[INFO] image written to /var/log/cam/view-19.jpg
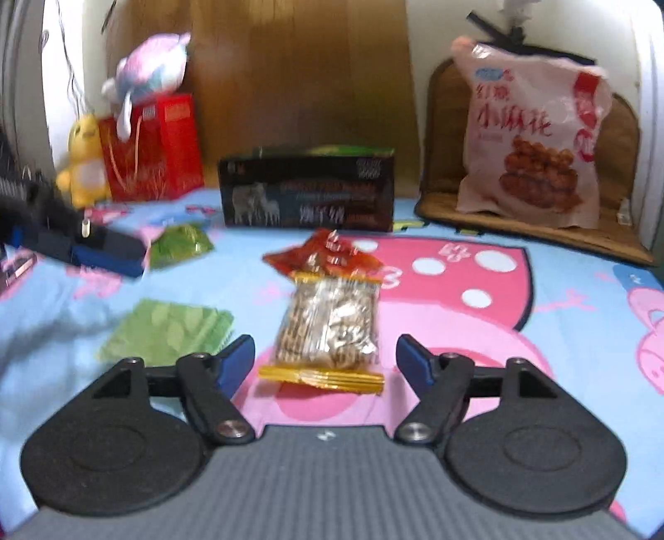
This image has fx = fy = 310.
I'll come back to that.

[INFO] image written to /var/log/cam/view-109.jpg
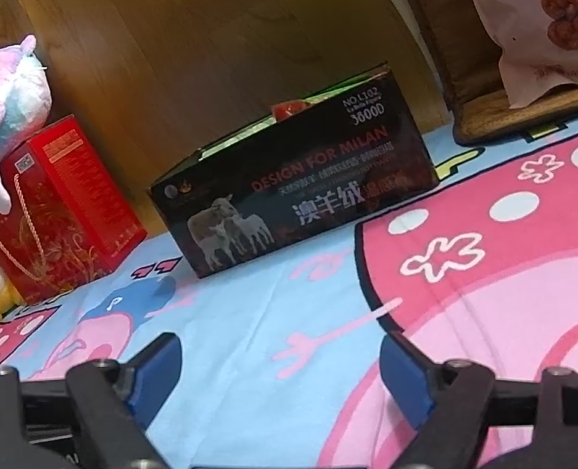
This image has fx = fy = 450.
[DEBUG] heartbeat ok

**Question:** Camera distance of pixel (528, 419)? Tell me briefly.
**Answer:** That's 8 centimeters.

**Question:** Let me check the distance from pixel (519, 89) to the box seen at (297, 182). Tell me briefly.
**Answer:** Somewhere around 20 centimeters.

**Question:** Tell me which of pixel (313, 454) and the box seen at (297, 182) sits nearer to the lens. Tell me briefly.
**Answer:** The nearer one is pixel (313, 454).

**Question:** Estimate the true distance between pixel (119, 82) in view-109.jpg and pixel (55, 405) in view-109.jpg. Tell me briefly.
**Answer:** roughly 48 centimeters

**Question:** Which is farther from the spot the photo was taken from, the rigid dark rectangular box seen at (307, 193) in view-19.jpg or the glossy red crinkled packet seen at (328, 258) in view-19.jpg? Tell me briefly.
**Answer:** The rigid dark rectangular box.

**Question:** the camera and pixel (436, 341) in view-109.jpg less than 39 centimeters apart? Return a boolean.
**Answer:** true

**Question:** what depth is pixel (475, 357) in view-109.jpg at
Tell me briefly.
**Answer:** I'd say 14 centimeters.

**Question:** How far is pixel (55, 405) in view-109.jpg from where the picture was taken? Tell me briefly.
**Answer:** That's 8 centimeters.

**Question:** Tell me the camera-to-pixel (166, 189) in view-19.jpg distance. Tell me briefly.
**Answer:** Estimated at 48 centimeters.

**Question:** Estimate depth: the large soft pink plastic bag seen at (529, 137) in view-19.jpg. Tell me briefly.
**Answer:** Somewhere near 27 centimeters.

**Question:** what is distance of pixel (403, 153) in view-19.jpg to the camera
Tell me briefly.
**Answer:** It's roughly 42 centimeters from the lens.

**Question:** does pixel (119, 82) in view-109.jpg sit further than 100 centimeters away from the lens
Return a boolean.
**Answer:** false

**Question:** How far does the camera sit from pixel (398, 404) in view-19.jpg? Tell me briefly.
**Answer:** Depth: 13 centimeters.

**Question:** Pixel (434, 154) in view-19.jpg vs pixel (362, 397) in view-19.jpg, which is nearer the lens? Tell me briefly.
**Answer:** Pixel (362, 397) in view-19.jpg is nearer.

